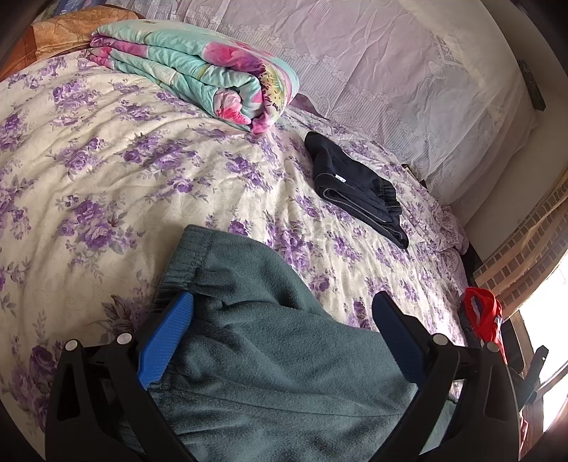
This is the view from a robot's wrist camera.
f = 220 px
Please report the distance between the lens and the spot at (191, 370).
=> 8.3cm.
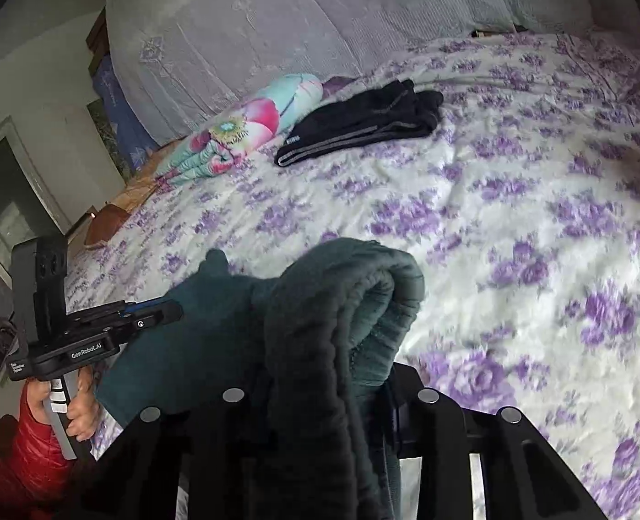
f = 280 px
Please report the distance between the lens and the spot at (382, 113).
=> 39.7cm.
